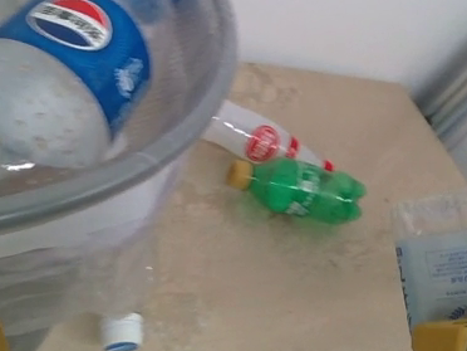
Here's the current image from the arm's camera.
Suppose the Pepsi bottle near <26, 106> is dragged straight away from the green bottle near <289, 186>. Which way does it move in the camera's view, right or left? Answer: Left
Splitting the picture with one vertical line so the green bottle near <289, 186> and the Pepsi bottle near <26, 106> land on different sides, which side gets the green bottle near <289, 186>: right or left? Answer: Right
